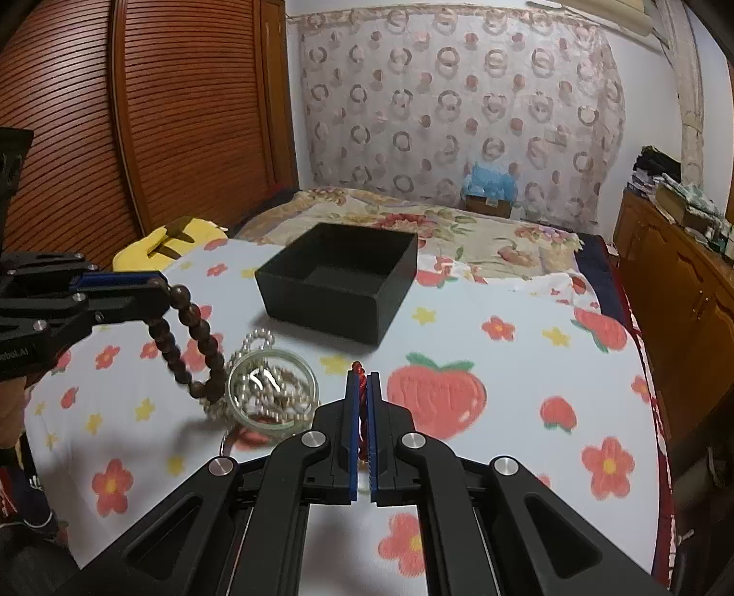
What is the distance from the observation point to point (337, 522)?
0.141 metres

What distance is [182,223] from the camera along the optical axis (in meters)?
0.687

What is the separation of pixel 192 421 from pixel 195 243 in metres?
0.632

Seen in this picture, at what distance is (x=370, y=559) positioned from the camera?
4.73 inches

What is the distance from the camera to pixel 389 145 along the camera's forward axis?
6.300 ft

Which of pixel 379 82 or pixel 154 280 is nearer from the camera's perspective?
pixel 154 280

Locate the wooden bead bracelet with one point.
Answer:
[187, 340]

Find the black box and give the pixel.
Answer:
(341, 282)

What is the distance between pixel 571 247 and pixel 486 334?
108.5cm

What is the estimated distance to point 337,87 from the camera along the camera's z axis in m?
1.773

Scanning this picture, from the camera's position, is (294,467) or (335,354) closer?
(294,467)

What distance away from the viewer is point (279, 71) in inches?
64.42

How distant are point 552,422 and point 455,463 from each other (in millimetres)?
176

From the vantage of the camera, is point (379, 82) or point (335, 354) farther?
point (379, 82)

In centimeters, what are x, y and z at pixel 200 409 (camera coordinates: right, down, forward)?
(-14.1, 9.3, 20.9)

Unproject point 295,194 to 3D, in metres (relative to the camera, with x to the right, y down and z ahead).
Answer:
(-0.347, -0.510, 1.366)

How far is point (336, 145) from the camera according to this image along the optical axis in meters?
2.061

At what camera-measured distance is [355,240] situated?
0.350 metres

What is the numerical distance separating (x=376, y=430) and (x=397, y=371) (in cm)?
15.8

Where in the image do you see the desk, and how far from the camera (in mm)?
(509, 369), 231 mm
